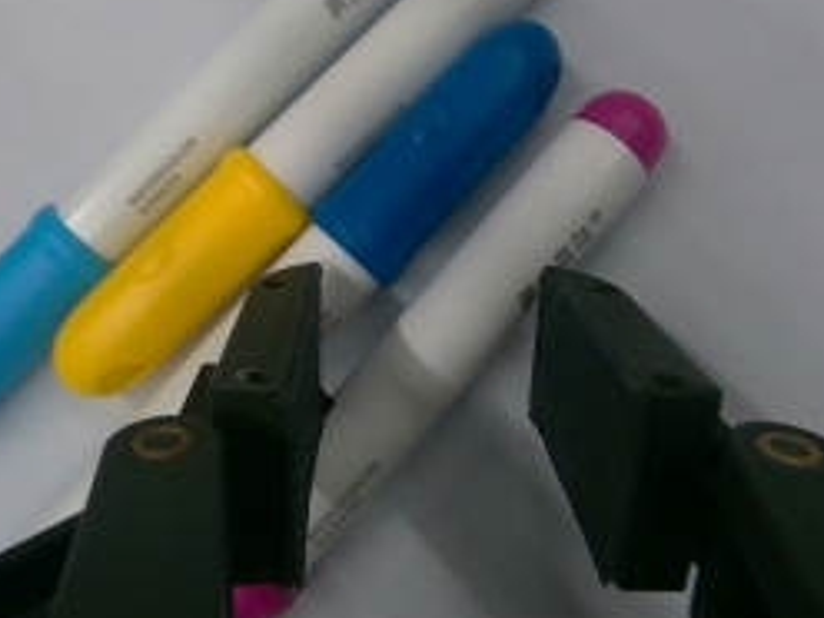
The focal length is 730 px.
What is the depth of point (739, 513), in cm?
6.1
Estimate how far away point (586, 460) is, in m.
0.08
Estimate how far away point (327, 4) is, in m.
0.12
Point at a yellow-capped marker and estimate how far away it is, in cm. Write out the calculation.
Position in the image: (187, 260)
Opposite edges: (69, 388), (278, 179)
Size in the image = sqrt((278 - 69)**2 + (388 - 179)**2) = 296 px
Actual size ~ 4.7 cm
Depth = focal length * actual size / size in the image = 730 * 4.7 / 296 = 11.6 cm
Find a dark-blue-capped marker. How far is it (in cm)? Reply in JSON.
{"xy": [426, 154], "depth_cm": 11.0}
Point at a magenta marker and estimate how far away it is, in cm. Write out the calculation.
Position in the image: (503, 270)
Opposite edges: (427, 287), (497, 348)
Size in the image = sqrt((497 - 427)**2 + (348 - 287)**2) = 93 px
Actual size ~ 1.4 cm
Depth = focal length * actual size / size in the image = 730 * 1.4 / 93 = 11.0 cm
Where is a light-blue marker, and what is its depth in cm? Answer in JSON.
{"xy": [167, 154], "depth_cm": 11.8}
